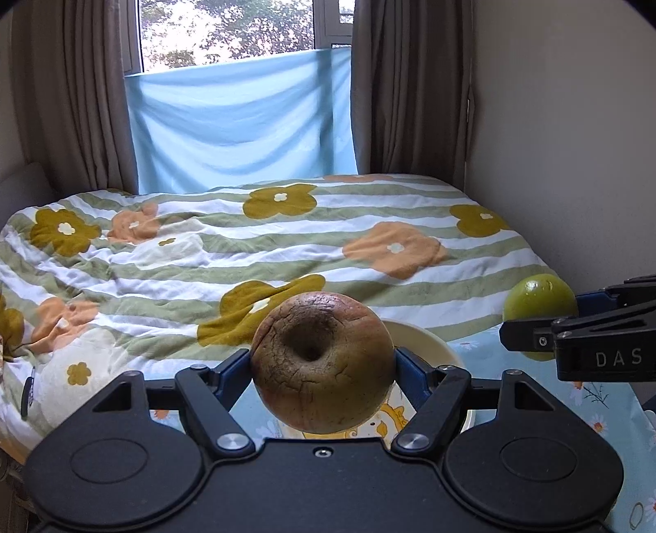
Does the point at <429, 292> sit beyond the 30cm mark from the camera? Yes.
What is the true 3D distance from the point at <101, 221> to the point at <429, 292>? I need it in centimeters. Approximately 122.1cm.
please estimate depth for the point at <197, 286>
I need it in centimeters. Approximately 74.7cm.
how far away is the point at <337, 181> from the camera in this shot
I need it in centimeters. Approximately 117.9cm.
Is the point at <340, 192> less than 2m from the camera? Yes.
